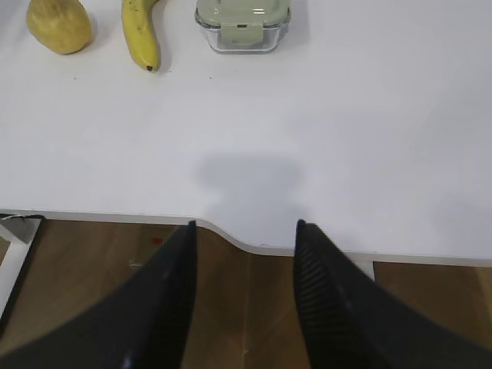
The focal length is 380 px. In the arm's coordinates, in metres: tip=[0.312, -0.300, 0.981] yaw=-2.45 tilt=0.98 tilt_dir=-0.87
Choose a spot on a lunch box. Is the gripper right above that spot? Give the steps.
Lunch box: at (241, 24)
Spot straight below the gripper: (243, 338)
Gap right in the picture ≈ 0.001 m
Gap up in the picture ≈ 0.304 m
Picture right, in the arm's axes = (cos(yaw), sin(yaw)) = (cos(-2.45), sin(-2.45)) = (-0.770, -0.638)
Picture up, in the arm's axes = (-sin(yaw), cos(yaw)) = (0.638, -0.770)
Move = gap right × picture right + gap up × picture up = 0.001 × (-0.770, -0.638) + 0.304 × (0.638, -0.770) = (0.193, -0.235) m
Goal = tip + move = (0.312, -0.300) + (0.193, -0.235) = (0.505, -0.535) m
Length of the move = √(0.193² + (-0.235)²) = 0.304 m
Lined up (within 0.02 m)? 0.304 ≥ 0.02, so no
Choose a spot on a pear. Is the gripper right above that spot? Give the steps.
Pear: at (58, 25)
Spot straight below the gripper: (243, 338)
Gap right in the picture ≈ -0.204 m
Gap up in the picture ≈ 0.324 m
Picture right, in the arm's axes = (cos(yaw), sin(yaw)) = (cos(-2.45), sin(-2.45)) = (-0.770, -0.638)
Picture up, in the arm's axes = (-sin(yaw), cos(yaw)) = (0.638, -0.770)
Move = gap right × picture right + gap up × picture up = -0.204 × (-0.770, -0.638) + 0.324 × (0.638, -0.770) = (0.364, -0.119) m
Goal = tip + move = (0.312, -0.300) + (0.364, -0.119) = (0.676, -0.419) m
Length of the move = √(0.364² + (-0.119)²) = 0.383 m
Lined up (within 0.02 m)? 0.383 ≥ 0.02, so no
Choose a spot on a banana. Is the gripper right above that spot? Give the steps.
Banana: at (141, 34)
Spot straight below the gripper: (243, 338)
Gap right in the picture ≈ -0.113 m
Gap up in the picture ≈ 0.318 m
Picture right, in the arm's axes = (cos(yaw), sin(yaw)) = (cos(-2.45), sin(-2.45)) = (-0.770, -0.638)
Picture up, in the arm's axes = (-sin(yaw), cos(yaw)) = (0.638, -0.770)
Move = gap right × picture right + gap up × picture up = -0.113 × (-0.770, -0.638) + 0.318 × (0.638, -0.770) = (0.290, -0.173) m
Goal = tip + move = (0.312, -0.300) + (0.290, -0.173) = (0.602, -0.473) m
Length of the move = √(0.290² + (-0.173)²) = 0.338 m
Lined up (within 0.02 m)? 0.338 ≥ 0.02, so no
